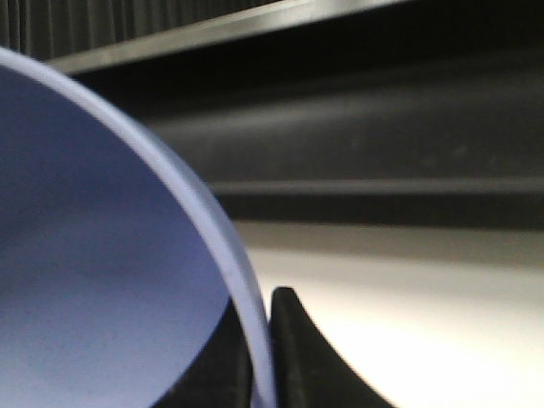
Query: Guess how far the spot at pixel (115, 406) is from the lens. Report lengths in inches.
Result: Somewhere near 5.8 in.
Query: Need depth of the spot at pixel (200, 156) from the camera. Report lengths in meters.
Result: It's roughly 0.394 m from the lens.
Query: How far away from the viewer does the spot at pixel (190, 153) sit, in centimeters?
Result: Maybe 40.2 cm.
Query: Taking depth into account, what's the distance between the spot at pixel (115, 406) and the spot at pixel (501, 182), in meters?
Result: Around 0.228 m.
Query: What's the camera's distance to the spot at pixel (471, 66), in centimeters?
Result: It's about 30.1 cm away.
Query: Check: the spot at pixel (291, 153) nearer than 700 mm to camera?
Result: yep
